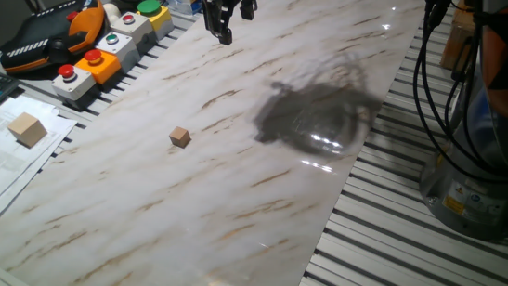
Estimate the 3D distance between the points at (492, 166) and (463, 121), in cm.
8.5
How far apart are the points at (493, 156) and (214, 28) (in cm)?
51.0
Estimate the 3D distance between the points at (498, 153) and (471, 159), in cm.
4.0
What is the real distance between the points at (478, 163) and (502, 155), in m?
0.037
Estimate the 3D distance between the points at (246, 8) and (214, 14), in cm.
12.8
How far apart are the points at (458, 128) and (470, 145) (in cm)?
3.7
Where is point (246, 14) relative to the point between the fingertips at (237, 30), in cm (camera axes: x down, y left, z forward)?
-3.6, -1.6, 1.9
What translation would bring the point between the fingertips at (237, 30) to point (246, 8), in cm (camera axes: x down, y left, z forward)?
-4.4, -1.8, 0.8
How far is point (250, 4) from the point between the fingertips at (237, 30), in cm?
5.7
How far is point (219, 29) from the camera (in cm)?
76.8
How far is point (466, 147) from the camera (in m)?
0.685
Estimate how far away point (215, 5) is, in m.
0.735
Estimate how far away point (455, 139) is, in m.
0.706
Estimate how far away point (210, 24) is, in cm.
77.3
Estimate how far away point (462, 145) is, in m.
0.692
